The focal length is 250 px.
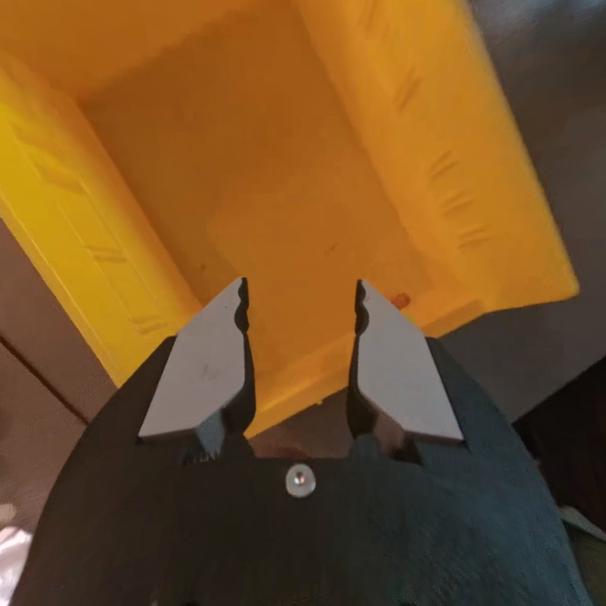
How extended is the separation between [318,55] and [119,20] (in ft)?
0.438

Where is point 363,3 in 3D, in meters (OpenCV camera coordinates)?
(0.033, -0.162, 0.138)

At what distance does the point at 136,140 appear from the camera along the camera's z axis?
19.7 cm

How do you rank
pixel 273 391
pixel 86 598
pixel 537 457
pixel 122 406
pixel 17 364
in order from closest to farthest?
1. pixel 86 598
2. pixel 122 406
3. pixel 273 391
4. pixel 17 364
5. pixel 537 457

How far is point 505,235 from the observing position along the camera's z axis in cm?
13.5

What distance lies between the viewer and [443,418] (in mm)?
65

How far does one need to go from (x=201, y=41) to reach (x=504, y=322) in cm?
33.9

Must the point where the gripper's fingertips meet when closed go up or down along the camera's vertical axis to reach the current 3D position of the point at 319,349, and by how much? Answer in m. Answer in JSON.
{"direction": "down", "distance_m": 0.055}

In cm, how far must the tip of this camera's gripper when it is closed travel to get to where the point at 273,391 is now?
9.5

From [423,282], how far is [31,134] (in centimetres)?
27.4

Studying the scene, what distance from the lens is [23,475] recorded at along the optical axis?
22.8 centimetres

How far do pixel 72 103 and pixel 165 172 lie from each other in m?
0.075

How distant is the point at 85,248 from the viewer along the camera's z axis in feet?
0.440

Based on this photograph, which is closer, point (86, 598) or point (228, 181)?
point (86, 598)

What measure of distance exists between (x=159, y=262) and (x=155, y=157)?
84mm

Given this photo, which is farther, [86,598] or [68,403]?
[68,403]

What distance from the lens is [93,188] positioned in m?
0.164

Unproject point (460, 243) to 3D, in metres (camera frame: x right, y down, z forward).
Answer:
(0.102, -0.039, 0.165)

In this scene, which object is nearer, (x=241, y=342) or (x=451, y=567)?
(x=451, y=567)

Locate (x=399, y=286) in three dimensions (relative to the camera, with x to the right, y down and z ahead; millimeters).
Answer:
(82, -14, 218)

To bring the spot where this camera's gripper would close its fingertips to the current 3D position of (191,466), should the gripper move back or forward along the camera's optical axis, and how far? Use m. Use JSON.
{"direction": "back", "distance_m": 0.101}

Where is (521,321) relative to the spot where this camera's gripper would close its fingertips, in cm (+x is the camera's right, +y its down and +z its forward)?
(19.9, 3.1, 7.9)

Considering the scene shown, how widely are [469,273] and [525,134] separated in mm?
147

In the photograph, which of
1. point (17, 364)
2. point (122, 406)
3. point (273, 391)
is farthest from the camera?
point (17, 364)

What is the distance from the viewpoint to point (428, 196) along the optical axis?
0.169 meters

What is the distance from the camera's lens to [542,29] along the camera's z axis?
20.4 cm

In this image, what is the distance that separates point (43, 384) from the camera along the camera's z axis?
21.9 centimetres
